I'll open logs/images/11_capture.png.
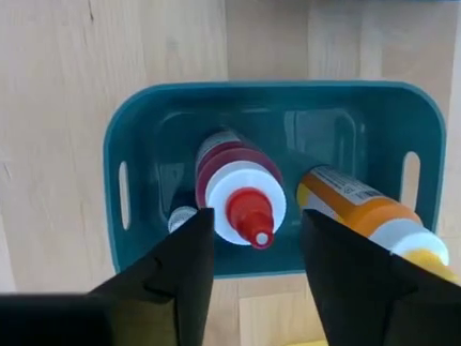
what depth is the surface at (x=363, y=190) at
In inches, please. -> About 6.5 inches.
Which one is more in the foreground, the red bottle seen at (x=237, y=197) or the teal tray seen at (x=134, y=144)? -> The red bottle sits closer.
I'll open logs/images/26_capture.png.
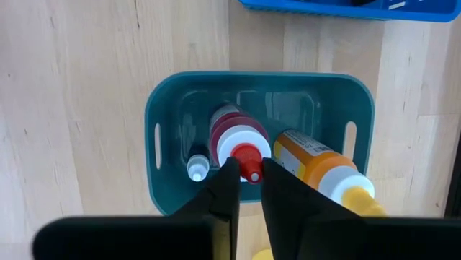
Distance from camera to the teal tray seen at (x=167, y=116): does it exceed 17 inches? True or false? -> false
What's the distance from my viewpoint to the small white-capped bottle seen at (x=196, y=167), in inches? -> Looks like 6.8 inches.
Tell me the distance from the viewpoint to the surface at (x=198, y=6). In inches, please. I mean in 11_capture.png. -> The surface at (x=198, y=6) sits about 7.5 inches away.
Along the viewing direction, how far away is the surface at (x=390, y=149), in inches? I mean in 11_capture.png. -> I'd estimate 7.7 inches.
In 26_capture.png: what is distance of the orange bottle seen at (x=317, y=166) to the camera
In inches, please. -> It's roughly 5.8 inches from the lens.
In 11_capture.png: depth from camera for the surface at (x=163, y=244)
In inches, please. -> 3.1 inches or so.
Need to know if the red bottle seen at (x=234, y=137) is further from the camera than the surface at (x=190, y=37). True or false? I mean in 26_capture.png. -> false
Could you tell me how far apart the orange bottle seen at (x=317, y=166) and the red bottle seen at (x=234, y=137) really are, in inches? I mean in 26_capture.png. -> About 2.5 inches, straight-line.
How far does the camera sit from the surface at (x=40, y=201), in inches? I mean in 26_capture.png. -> It's about 8.3 inches away.
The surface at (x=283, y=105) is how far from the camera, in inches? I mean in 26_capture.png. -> Roughly 8.4 inches from the viewpoint.
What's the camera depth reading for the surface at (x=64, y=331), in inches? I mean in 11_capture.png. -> Looks like 1.3 inches.
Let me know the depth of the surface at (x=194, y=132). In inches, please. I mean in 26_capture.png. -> The depth is 8.3 inches.
